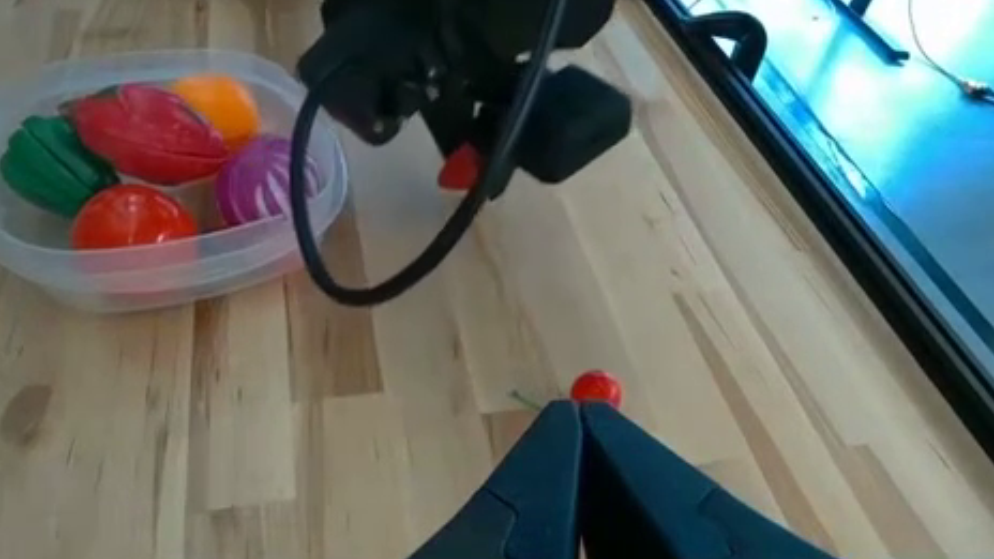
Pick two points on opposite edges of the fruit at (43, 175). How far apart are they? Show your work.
Actual size ≈ 3.9 cm
Endpoints: (22, 196), (80, 141)
Size in the image = √((80 − 22)² + (196 − 141)²) = 80 px
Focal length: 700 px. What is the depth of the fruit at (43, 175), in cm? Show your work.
Distance from the camera = focal length × actual size / size in the image = 700 × 3.9 / 80 = 34.1 cm
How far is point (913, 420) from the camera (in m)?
0.40
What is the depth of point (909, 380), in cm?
42.1
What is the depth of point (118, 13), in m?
0.53
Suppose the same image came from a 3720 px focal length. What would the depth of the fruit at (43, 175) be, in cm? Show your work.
Distance from the camera = focal length × actual size / size in the image = 3720 × 3.9 / 80 = 181.3 cm
